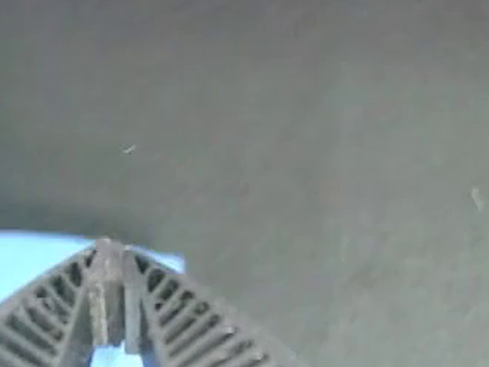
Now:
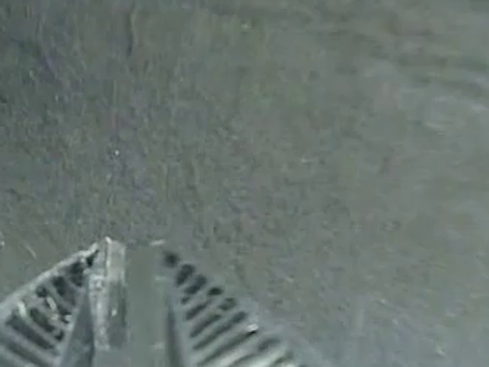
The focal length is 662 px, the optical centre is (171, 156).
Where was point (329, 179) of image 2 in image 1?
out of view
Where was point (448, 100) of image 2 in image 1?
out of view
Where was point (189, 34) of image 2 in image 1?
out of view
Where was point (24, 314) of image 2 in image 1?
on the gripper
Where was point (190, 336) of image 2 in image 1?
on the gripper
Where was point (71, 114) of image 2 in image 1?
out of view
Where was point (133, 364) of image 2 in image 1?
out of view
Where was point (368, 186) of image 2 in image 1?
out of view
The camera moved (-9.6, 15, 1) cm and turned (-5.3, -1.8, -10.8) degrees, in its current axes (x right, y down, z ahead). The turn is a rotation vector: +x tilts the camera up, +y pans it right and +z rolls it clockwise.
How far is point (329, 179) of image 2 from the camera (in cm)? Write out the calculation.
Match in image 1: out of view, so can't triangulate
Depth ~ 19.0 cm
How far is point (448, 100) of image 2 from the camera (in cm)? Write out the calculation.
Match in image 1: out of view, so can't triangulate
Depth ~ 19.4 cm
